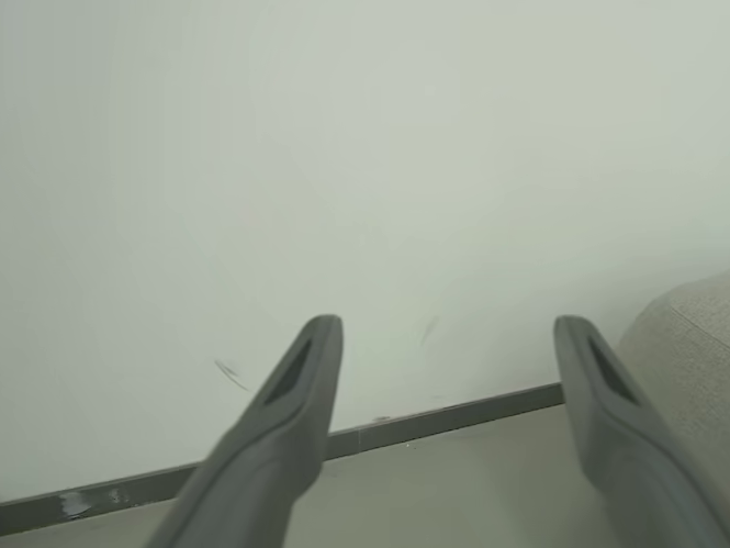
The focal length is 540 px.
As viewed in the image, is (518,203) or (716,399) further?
(518,203)

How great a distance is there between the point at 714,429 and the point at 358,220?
1.422ft

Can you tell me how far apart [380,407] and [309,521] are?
17.2cm

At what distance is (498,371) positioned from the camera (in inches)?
32.18

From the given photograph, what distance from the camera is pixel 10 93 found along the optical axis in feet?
1.720

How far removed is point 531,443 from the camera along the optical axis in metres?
0.793

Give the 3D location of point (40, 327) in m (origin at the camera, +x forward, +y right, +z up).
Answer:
(0.622, -0.337, -0.056)

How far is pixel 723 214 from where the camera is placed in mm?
790

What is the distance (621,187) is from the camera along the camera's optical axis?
0.720 metres

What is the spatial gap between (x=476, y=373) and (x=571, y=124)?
1.276 ft

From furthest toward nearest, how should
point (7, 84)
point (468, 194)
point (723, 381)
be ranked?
point (468, 194) → point (7, 84) → point (723, 381)

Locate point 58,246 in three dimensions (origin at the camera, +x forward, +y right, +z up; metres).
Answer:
(0.592, -0.304, 0.028)

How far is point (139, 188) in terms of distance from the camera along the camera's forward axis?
58.4 cm

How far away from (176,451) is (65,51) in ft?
1.566

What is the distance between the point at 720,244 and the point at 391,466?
0.645 metres

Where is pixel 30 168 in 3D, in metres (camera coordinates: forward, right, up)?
(0.555, -0.313, 0.100)

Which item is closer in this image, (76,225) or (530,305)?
(76,225)

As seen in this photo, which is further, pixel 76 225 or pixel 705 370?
pixel 76 225

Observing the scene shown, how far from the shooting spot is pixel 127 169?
575 mm

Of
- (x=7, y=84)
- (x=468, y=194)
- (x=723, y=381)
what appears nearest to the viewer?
(x=723, y=381)

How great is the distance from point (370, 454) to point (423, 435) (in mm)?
84

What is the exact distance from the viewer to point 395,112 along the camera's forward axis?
60.6 centimetres

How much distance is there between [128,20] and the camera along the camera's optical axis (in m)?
0.518
